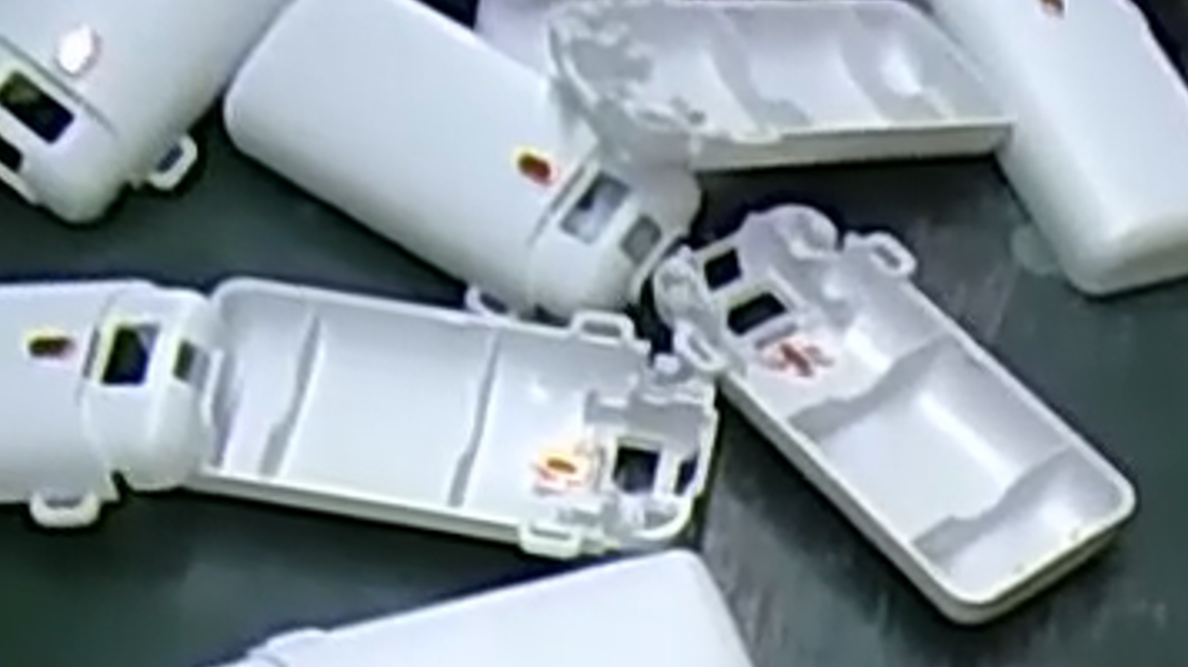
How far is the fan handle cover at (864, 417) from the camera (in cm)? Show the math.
Opposite edges: (724, 235), (1068, 575)
True size ~ 9.0 cm
Size in the image = sqrt((1068 - 724)**2 + (575 - 235)**2) = 484 px
Focal length ~ 2080 px
Distance from the camera = focal length * true size / size in the image = 2080 * 9.0 / 484 = 38.7 cm
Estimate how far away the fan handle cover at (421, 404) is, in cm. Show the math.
Opposite edges: (205, 397), (713, 458)
True size ~ 9.3 cm
Size in the image = sqrt((713 - 205)**2 + (458 - 397)**2) = 512 px
Distance from the camera = focal length * true size / size in the image = 2080 * 9.3 / 512 = 37.8 cm
